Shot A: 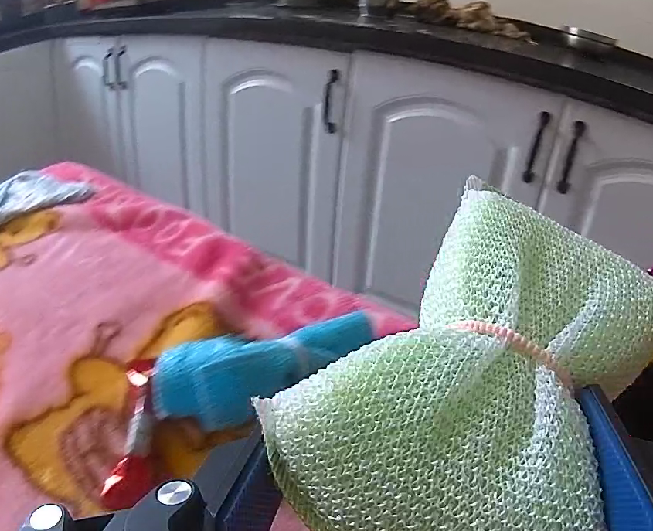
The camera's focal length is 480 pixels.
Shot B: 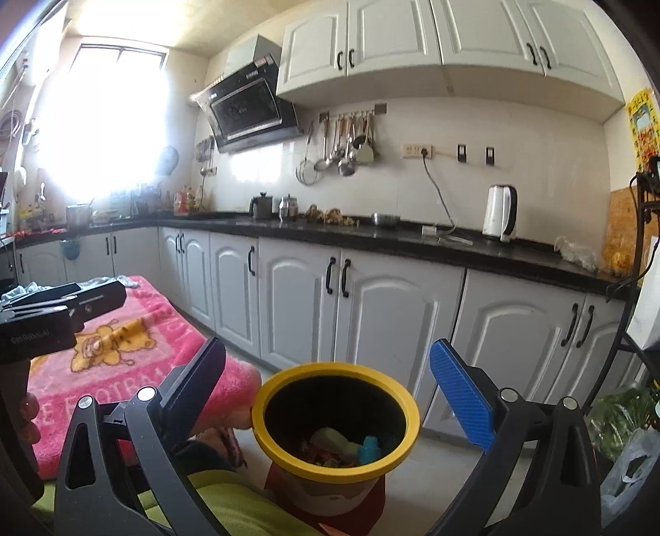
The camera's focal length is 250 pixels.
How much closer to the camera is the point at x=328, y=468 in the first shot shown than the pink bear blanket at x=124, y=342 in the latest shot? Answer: 28.3 centimetres
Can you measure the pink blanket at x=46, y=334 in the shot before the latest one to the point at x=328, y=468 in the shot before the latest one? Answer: 35.5 centimetres
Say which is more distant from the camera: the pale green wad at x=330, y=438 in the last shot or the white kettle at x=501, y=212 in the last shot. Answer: The white kettle
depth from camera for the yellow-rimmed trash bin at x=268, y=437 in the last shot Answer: 29.1 centimetres
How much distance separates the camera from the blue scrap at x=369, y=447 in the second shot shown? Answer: 41.2 centimetres
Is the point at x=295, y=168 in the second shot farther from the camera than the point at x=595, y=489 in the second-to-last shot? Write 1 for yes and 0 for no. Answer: 1
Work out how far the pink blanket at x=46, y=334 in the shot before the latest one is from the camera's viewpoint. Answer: 34.9 centimetres
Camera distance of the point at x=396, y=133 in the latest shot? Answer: 115.7 centimetres
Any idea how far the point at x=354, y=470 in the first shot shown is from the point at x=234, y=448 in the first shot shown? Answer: 2.6 centimetres
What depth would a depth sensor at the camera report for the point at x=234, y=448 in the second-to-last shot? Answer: 9.3 centimetres
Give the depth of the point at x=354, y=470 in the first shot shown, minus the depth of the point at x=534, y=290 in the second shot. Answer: -41.6 centimetres
